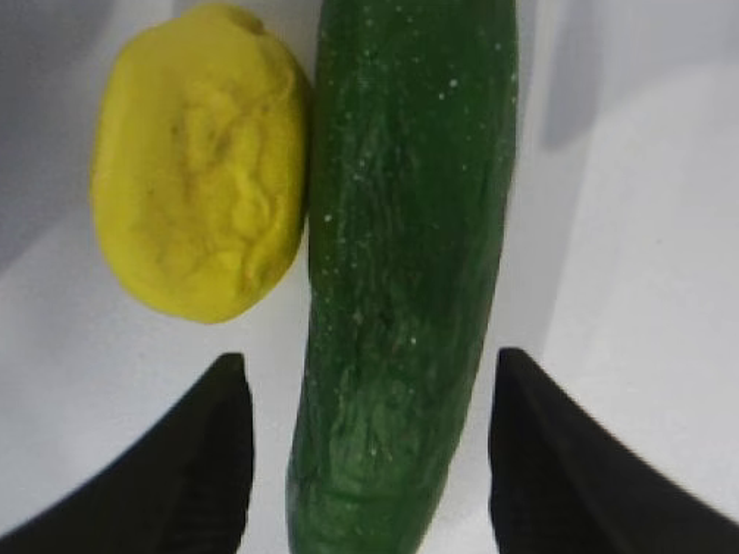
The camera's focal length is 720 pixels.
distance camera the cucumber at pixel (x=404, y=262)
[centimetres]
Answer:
roughly 14.0 centimetres
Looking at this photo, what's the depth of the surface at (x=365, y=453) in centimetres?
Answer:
roughly 15.0 centimetres
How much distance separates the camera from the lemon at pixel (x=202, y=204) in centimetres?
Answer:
roughly 14.2 centimetres
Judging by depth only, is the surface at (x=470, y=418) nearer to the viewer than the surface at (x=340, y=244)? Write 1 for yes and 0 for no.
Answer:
0
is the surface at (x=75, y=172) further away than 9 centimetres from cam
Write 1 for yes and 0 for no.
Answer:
1
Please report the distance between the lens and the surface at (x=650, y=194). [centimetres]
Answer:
roughly 16.5 centimetres
